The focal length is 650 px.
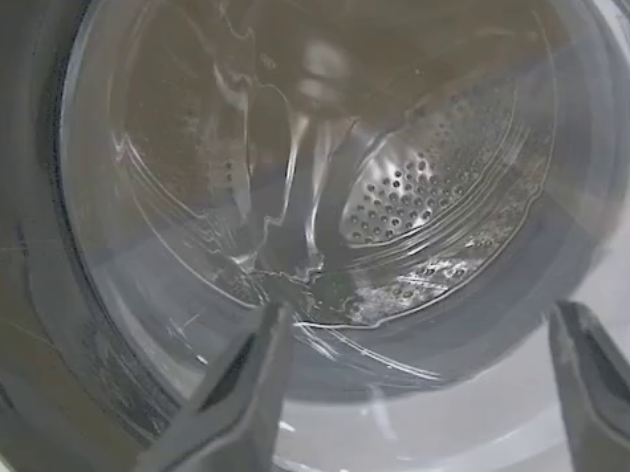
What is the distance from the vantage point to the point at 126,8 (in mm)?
354

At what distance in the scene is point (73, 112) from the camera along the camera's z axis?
1.224 feet

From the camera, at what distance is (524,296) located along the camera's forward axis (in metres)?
0.418

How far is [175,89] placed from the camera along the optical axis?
14.84 inches

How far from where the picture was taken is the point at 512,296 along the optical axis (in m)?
0.423

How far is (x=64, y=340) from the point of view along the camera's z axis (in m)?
0.383

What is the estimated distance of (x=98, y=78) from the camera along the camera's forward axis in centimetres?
37.1

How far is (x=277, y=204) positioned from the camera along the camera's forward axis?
0.417 meters
